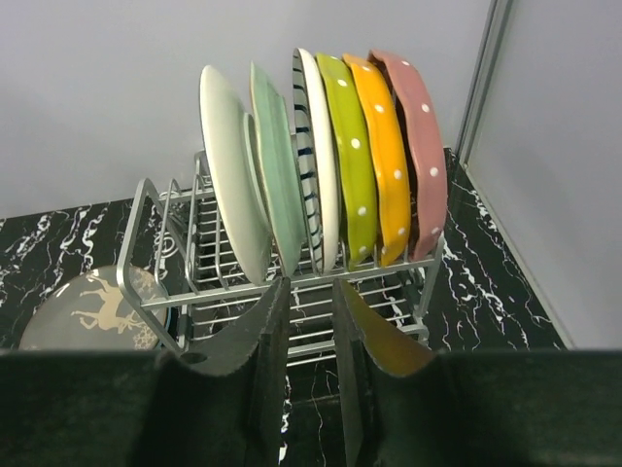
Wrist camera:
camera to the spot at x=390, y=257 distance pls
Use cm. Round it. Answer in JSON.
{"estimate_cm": 33}
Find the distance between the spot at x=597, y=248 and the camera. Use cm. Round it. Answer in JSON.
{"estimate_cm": 46}
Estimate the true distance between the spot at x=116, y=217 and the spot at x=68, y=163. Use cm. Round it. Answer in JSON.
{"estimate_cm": 12}
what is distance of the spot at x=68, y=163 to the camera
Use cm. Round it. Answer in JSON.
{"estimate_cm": 69}
